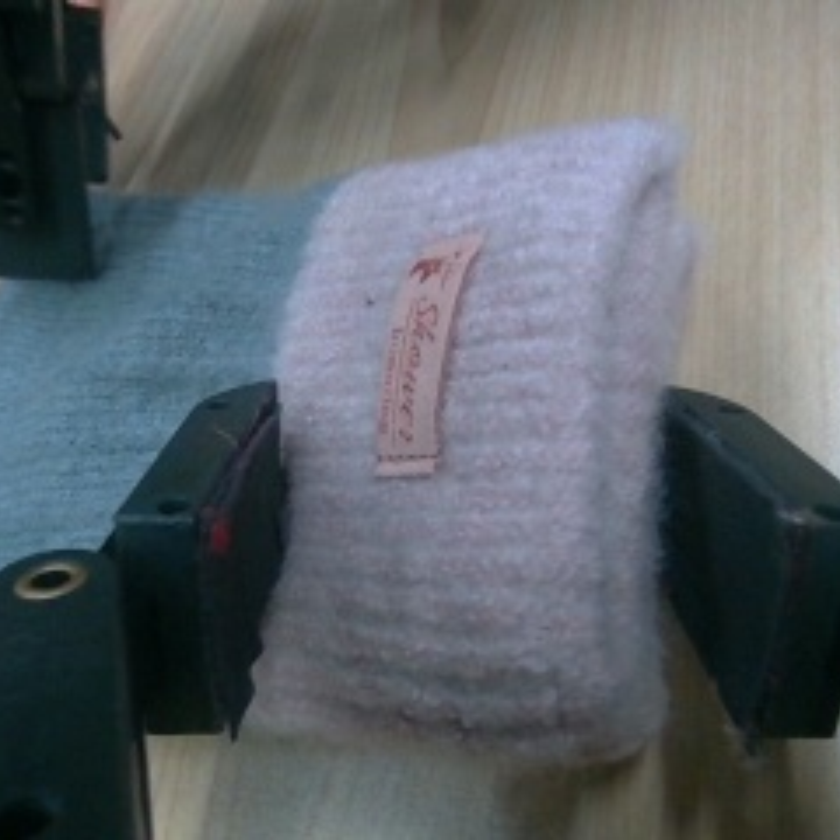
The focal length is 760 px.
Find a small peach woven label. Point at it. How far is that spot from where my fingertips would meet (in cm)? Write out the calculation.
Where the fingertips would meet: pixel (460, 471), depth ≈ 11.4 cm
Small peach woven label: pixel (425, 362), depth ≈ 9.3 cm
Ahead = object depth − fingertip depth = 9.3 − 11.4 = -2.1 cm
Right of the fingertips ≈ -0.6 cm
Down from the fingertips ≈ -1.5 cm
Distance = √(ahead² + right² + down²) = √((-2.1)² + (-0.6)² + (-1.5)²) = 2.6 cm
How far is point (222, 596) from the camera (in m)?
0.075
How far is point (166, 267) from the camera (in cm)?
16.7
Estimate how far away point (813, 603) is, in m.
0.069
